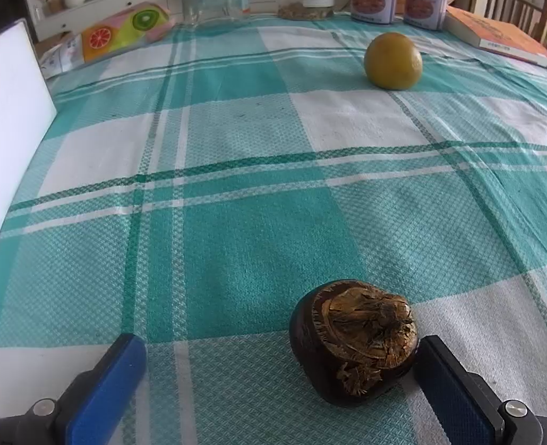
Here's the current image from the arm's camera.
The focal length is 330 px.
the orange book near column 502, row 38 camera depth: 351 millimeters
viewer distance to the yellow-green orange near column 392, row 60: 217 millimeters
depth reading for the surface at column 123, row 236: 146 millimeters
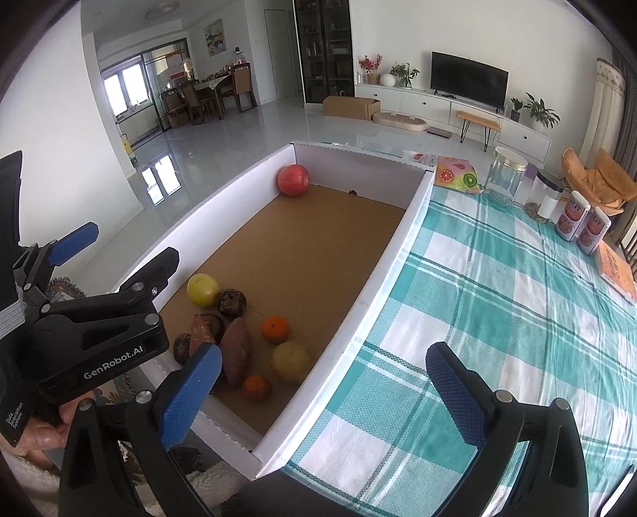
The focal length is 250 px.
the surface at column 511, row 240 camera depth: 391 millimeters
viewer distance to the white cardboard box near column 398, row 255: 257 millimeters
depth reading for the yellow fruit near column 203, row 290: 316 millimeters
